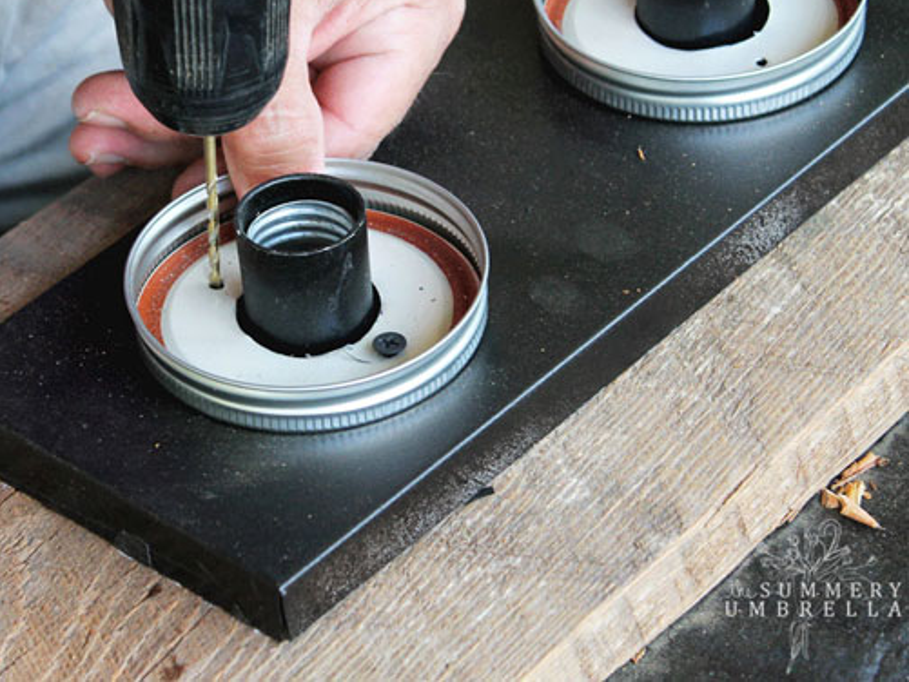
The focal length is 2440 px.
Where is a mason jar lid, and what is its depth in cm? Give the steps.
Location: (349, 374)
Edge pixels: (138, 338), (487, 287)
Span in the image = √((487 - 138)² + (338 - 287)²) = 353 px
Real span ≈ 8.6 cm
Depth = focal length × real span / span in the image = 2440 × 8.6 / 353 = 59.4 cm
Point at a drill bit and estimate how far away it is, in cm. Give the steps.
Location: (213, 211)
Edge pixels: (209, 136), (216, 289)
Span in the image = √((216 - 209)² + (289 - 136)²) = 153 px
Real span ≈ 3.7 cm
Depth = focal length × real span / span in the image = 2440 × 3.7 / 153 = 59.0 cm
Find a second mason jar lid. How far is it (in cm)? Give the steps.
Location: (703, 77)
Edge pixels: (539, 22), (862, 11)
Span in the image = √((862 - 539)² + (22 - 11)²) = 323 px
Real span ≈ 8.8 cm
Depth = focal length × real span / span in the image = 2440 × 8.8 / 323 = 66.5 cm
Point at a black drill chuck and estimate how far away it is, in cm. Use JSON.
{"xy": [204, 29], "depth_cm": 51.5}
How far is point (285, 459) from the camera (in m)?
0.560
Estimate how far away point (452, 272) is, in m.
0.605
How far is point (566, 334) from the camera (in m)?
0.581
